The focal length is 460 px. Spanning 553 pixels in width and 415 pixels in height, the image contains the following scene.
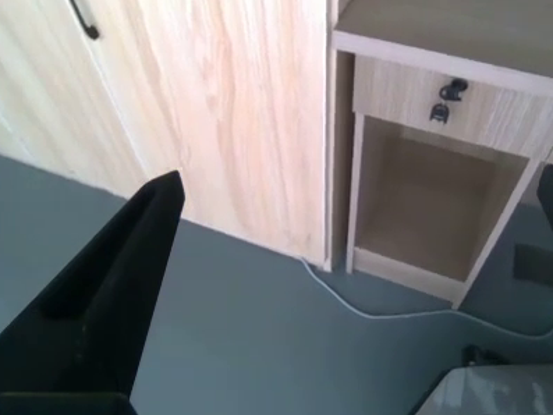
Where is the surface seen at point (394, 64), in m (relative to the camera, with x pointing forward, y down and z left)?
(0.594, -0.189, -0.157)

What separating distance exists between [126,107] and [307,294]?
0.584m

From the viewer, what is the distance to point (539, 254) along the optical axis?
3.610ft

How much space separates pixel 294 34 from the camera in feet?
2.005

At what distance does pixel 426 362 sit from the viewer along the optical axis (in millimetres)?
997

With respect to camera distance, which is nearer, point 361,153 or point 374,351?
point 361,153

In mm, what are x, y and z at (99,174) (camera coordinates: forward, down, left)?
(1159, -80, 433)

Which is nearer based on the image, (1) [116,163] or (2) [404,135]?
(1) [116,163]

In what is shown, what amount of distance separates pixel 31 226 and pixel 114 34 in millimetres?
757

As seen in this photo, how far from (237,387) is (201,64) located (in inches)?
26.44

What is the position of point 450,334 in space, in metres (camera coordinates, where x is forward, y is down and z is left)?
(1.026, 0.295, -0.400)

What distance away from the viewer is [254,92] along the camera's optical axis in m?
0.726

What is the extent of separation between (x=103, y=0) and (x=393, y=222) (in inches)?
28.95

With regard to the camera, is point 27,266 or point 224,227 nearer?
point 224,227

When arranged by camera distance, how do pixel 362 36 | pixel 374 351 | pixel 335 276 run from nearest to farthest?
pixel 362 36 < pixel 374 351 < pixel 335 276

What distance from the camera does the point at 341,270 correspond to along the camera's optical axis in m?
1.145

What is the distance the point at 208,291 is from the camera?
114.1 cm

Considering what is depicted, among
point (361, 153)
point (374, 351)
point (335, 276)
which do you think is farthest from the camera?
point (335, 276)

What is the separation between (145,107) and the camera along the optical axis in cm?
87.0

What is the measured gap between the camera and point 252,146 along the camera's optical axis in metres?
0.831

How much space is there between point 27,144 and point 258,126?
72.3 cm

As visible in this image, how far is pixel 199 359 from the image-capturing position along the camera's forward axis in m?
1.040

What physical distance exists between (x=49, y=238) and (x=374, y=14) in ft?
3.440
